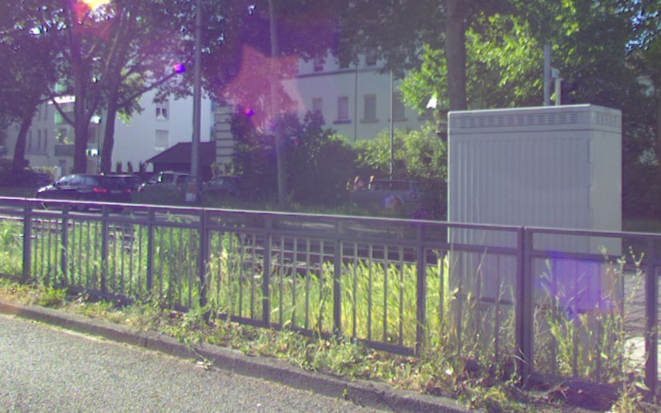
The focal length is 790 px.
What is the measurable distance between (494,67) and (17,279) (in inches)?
1479

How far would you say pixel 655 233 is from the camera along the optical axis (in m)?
4.11

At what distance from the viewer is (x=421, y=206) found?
90.3 ft

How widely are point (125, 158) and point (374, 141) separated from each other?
29.6 meters

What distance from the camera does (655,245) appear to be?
13.2 feet

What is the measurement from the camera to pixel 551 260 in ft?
15.7

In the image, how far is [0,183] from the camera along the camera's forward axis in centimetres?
4829

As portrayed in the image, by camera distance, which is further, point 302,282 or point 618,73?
point 618,73

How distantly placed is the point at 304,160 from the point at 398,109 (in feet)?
66.2

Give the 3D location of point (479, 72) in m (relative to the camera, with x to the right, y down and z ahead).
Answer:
(7.96, -6.94, 41.57)

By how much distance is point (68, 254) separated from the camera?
9.23m

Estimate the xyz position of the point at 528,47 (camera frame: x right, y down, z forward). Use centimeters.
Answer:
(956, -745, 3764)

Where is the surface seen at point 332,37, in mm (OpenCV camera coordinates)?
(133, -8233, 39001)

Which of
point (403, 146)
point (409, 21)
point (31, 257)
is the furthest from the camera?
point (403, 146)

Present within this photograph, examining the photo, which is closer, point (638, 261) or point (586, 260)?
point (638, 261)

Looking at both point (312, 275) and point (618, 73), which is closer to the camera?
point (312, 275)

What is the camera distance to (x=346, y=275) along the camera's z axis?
11.0 meters

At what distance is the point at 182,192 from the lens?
3685 centimetres

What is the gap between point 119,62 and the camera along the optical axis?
4328 cm

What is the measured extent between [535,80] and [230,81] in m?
15.0

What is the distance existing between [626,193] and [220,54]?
1306 inches

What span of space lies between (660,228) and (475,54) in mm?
40850

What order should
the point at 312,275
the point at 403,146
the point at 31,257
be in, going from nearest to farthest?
1. the point at 31,257
2. the point at 312,275
3. the point at 403,146
